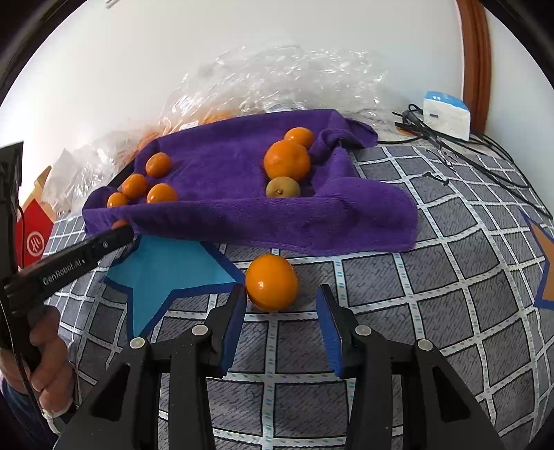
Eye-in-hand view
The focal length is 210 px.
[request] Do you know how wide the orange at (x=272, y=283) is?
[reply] Around 1.1 inches.
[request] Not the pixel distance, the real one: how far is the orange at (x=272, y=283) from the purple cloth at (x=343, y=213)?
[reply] Around 2.4 inches.
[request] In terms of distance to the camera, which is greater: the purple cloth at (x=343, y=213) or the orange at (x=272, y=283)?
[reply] The purple cloth.
